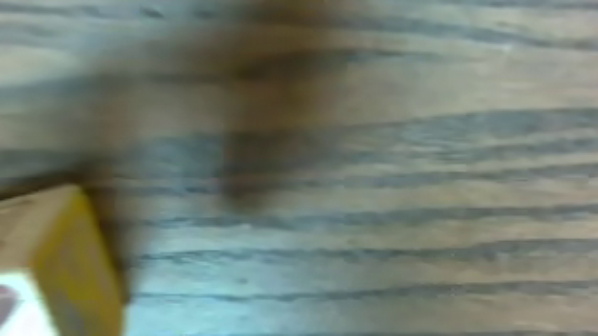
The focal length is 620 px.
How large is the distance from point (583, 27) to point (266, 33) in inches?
2.01

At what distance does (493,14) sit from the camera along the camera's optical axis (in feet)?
0.342

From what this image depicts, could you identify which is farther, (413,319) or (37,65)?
(413,319)

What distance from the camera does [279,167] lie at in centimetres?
11.2

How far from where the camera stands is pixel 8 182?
110 mm

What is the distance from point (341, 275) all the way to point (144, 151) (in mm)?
44

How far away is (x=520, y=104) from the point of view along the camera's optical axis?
0.362 feet

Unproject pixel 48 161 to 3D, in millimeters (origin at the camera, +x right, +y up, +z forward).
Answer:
(-46, 1, 109)

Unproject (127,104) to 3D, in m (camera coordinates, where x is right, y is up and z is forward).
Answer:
(-0.030, 0.011, 0.106)

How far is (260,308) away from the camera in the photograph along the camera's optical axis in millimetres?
123

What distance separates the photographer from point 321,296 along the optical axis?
0.123m

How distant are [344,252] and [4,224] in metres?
0.062

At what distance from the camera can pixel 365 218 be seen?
4.60 inches

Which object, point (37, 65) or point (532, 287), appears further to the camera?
point (532, 287)

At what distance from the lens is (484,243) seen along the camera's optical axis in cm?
12.0

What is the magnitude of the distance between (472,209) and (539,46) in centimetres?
3.0

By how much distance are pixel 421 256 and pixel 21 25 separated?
8.3 cm

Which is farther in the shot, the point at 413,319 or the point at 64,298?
the point at 413,319

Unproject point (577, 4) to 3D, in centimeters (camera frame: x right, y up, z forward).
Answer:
(4.4, 2.6, 10.4)

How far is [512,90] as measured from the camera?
4.31 inches
